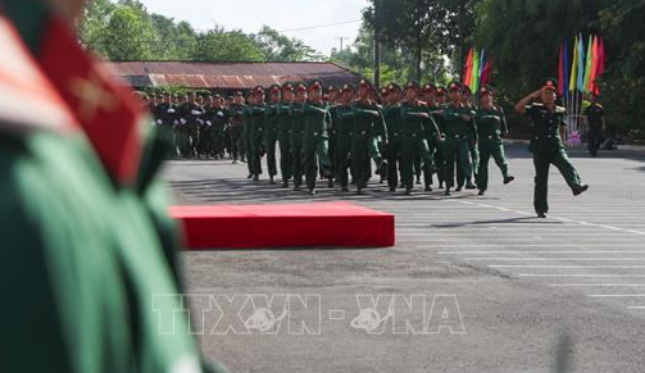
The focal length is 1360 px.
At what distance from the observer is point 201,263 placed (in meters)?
11.0

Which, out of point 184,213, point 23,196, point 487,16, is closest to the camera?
point 23,196

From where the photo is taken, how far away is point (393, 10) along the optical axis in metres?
72.4

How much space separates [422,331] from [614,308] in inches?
63.3

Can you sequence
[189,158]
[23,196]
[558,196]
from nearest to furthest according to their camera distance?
1. [23,196]
2. [558,196]
3. [189,158]

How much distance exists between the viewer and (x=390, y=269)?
10.7 meters

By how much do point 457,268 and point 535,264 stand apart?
2.53ft

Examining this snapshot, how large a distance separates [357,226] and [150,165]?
1123cm

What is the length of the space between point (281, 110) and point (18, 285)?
79.6 feet

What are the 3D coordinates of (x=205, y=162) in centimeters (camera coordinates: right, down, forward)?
(-310, -65, 3597)

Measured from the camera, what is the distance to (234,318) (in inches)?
328

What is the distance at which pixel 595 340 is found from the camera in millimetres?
7643

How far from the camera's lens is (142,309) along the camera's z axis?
872 mm

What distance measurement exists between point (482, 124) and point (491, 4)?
31363 millimetres

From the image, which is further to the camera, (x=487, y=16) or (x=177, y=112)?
(x=487, y=16)

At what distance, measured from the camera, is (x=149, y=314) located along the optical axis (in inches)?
34.7

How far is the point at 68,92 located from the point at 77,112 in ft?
0.04

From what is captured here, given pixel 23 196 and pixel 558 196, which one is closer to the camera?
pixel 23 196

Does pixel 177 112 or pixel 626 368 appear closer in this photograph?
pixel 626 368

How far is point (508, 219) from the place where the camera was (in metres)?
16.1

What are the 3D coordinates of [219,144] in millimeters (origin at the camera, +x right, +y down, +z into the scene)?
(-2868, -1183, 37877)

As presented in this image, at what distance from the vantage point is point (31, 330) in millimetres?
759

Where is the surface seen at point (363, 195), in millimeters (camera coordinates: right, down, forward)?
(647, 141, 21383)
